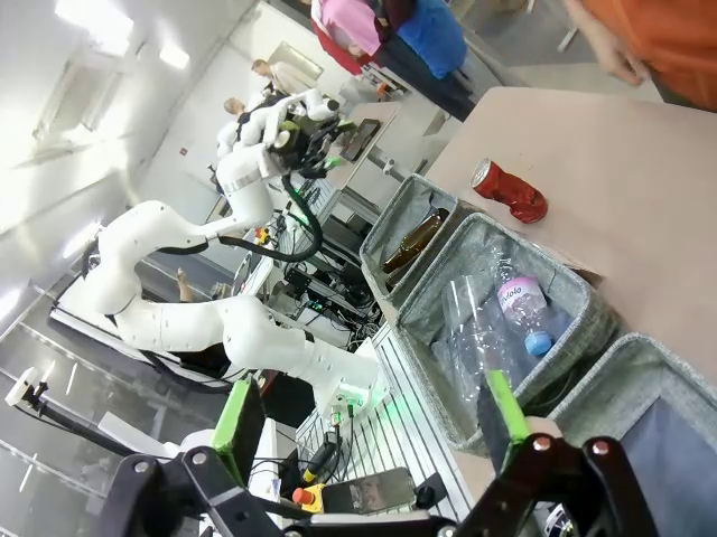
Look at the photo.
How far does pixel [57, 279] lie from the point of view of this shot? Answer: 11 ft.
From this vantage point, how far off is pixel [25, 437]? Answer: 7 ft.
Give me the depth of pixel [399, 270]. Answer: 3 ft.
Checking: how far is pixel [94, 94] from my camera right now? Answer: 8 ft.
what's the gap in depth from pixel [263, 206] to pixel [343, 226] Answer: 6 ft.
